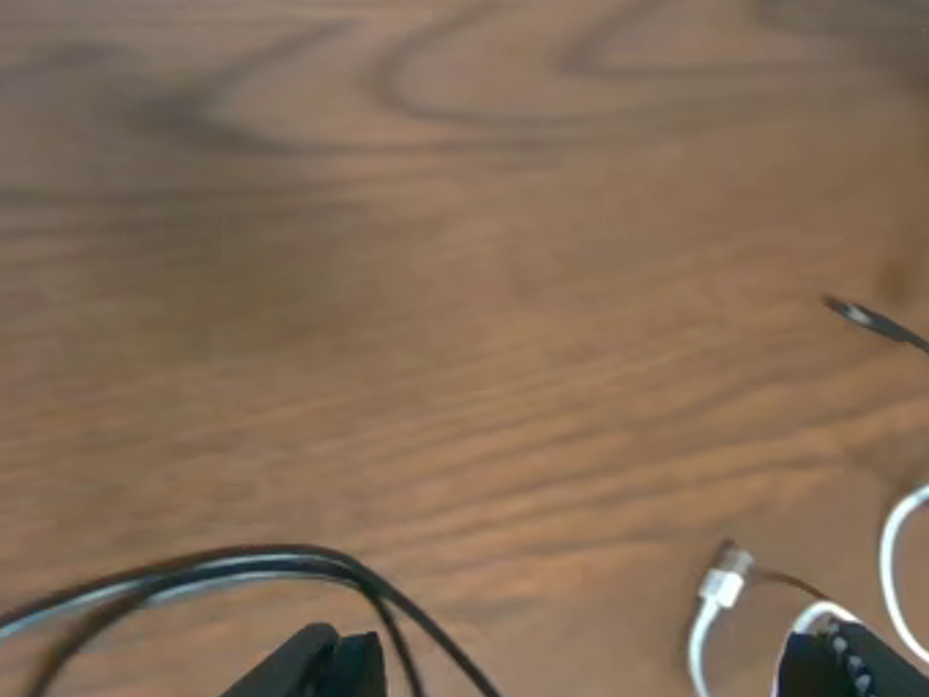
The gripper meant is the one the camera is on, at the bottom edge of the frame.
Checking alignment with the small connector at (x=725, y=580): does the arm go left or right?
right
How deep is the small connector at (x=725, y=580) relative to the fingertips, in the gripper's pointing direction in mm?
241 mm
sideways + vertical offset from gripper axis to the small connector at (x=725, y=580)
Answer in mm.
right: 61 mm, down: 190 mm
